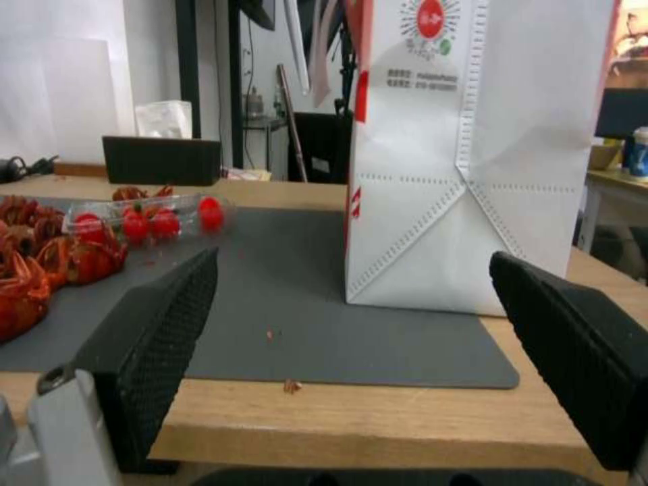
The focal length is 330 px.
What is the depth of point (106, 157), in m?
0.699
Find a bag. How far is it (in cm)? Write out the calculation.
Position in the image: (472, 169)
Edge pixels: (351, 142), (588, 160)
Size in the image = √((588 - 351)² + (160 - 142)²) = 238 px
Real size ≈ 19.6 cm
Depth = focal length × real size / size in the image = 330 × 19.6 / 238 = 27.2 cm
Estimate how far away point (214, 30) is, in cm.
113.3
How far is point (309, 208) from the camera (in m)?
0.615
